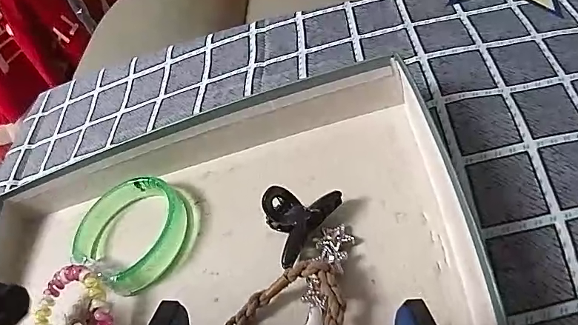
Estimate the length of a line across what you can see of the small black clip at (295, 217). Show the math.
True size ≈ 2.9 cm
Edges: (264, 192), (314, 232)
Size in the image = √((314 − 264)² + (232 − 192)²) = 64 px
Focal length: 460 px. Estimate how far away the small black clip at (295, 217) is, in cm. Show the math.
Distance from the camera = focal length × true size / size in the image = 460 × 2.9 / 64 = 20.8 cm
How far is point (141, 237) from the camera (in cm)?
25.4
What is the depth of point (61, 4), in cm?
71.2
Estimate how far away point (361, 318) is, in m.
0.186
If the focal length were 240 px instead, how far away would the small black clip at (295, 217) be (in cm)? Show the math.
Distance from the camera = focal length × true size / size in the image = 240 × 2.9 / 64 = 10.9 cm
